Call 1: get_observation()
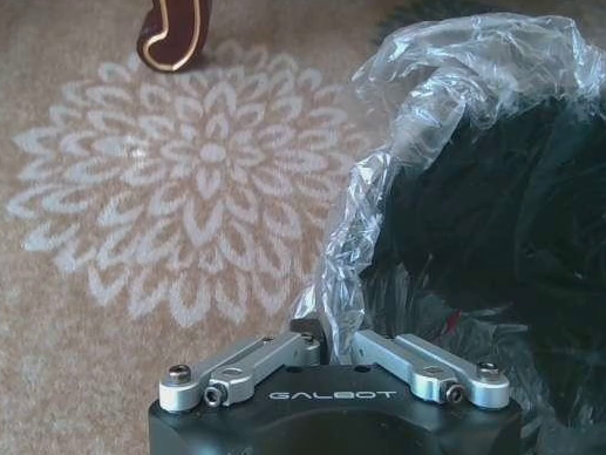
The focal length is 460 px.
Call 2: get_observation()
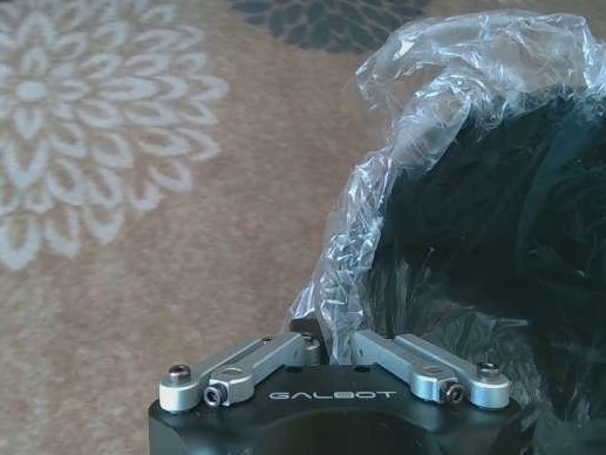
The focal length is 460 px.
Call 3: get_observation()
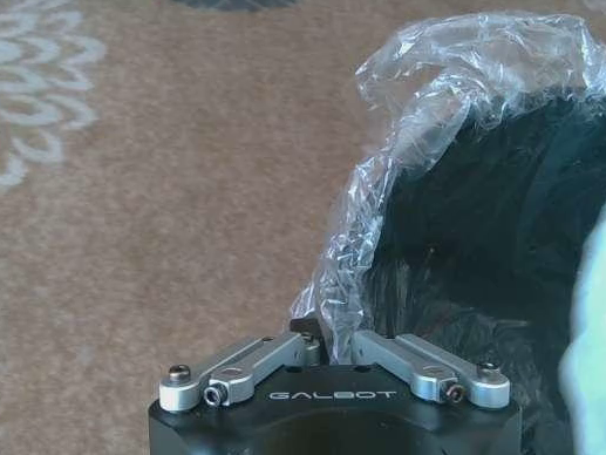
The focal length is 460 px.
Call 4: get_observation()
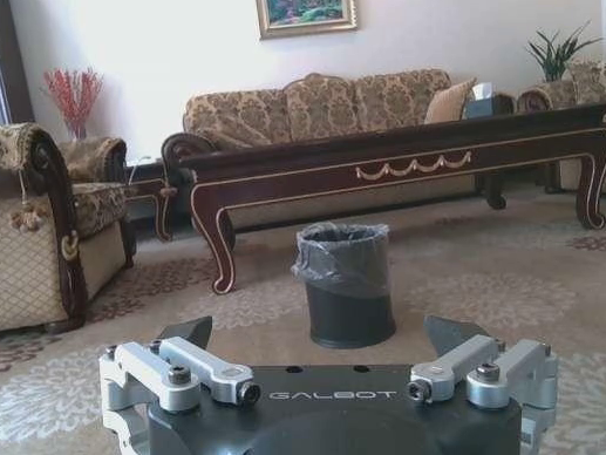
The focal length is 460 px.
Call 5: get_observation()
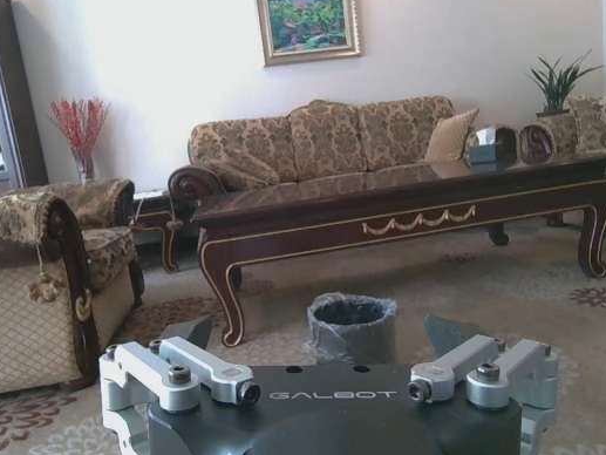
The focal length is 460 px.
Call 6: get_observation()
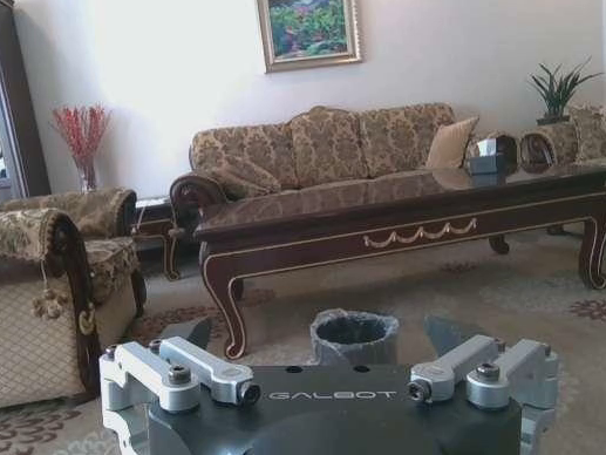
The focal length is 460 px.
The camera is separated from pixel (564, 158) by 272 cm.
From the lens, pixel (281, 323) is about 204 cm away.
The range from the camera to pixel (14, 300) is 141 cm.
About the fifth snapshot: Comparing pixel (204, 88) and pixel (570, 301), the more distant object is pixel (204, 88).
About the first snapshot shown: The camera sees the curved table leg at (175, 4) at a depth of 55 cm.
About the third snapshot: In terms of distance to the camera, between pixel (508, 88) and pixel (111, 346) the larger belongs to pixel (111, 346).
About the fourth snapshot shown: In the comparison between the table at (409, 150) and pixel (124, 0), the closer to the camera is the table at (409, 150).
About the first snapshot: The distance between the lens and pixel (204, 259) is 49 cm.
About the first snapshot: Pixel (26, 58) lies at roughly 61 cm from the camera.
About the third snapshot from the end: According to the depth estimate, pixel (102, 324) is 153 cm from the camera.
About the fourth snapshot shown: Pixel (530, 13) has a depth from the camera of 389 cm.
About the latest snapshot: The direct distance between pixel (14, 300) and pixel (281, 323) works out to 104 cm.
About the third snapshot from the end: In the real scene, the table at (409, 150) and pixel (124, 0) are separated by 281 cm, point to point.
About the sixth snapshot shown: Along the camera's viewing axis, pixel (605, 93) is 410 cm out.
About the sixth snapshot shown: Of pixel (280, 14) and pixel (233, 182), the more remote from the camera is pixel (280, 14).
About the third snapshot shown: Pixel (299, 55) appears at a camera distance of 61 cm.
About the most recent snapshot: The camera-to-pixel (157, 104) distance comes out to 356 cm.
